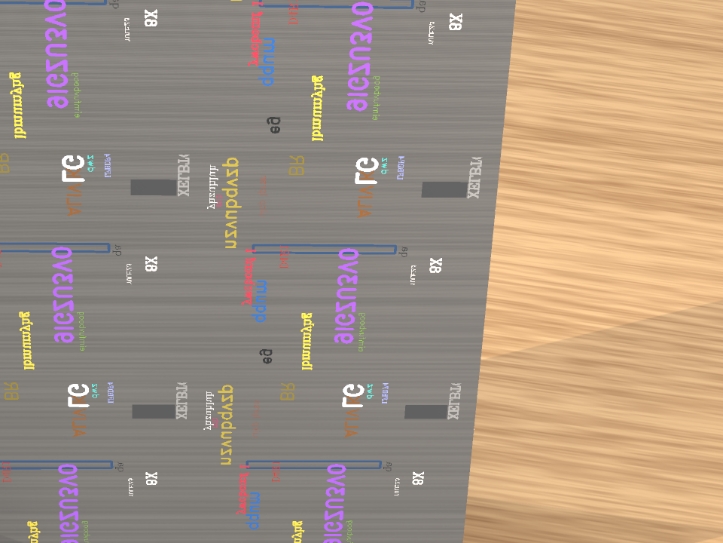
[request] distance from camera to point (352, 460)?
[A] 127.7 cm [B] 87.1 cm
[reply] [B] 87.1 cm
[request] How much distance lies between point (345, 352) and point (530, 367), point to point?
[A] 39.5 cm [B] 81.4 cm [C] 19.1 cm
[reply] [C] 19.1 cm
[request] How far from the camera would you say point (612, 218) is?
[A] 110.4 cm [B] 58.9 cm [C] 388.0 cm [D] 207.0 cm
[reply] [A] 110.4 cm
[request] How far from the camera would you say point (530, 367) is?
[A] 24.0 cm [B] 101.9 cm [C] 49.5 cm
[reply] [B] 101.9 cm
